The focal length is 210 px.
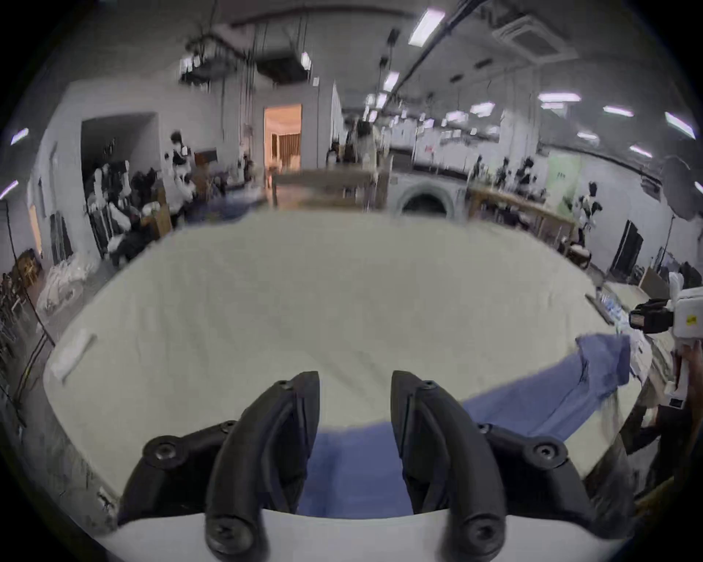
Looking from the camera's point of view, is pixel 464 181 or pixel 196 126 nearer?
pixel 464 181

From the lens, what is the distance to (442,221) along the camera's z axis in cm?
93.1

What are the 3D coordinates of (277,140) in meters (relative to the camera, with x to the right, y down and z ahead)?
(-2.206, -4.206, 5.048)

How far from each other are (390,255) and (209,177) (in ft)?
14.713

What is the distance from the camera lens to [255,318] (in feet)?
1.081

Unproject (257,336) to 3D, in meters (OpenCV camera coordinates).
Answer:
(-0.147, 0.085, 0.299)

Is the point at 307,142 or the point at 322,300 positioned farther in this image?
the point at 307,142

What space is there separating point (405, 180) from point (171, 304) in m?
1.379

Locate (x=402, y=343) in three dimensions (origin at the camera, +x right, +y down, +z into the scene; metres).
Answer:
(0.080, 0.097, 0.311)

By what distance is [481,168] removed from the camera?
5015 mm

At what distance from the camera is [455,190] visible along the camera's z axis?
1271 millimetres

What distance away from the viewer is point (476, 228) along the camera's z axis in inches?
35.63

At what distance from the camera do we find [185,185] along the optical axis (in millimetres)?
2413

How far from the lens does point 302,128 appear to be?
186.36 inches

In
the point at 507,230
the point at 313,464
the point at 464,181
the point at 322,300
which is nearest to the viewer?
the point at 313,464

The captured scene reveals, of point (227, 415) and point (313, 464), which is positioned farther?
point (227, 415)

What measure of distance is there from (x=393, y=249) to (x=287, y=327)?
0.396m

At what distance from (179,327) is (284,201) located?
170.8 cm

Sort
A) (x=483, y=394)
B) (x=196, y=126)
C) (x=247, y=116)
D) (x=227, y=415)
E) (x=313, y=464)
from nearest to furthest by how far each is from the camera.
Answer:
(x=313, y=464) → (x=227, y=415) → (x=483, y=394) → (x=196, y=126) → (x=247, y=116)

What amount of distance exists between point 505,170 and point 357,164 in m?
4.191

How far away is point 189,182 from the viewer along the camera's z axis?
8.113 feet

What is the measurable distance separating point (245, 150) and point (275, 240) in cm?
594.8

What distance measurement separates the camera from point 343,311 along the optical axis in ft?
1.198
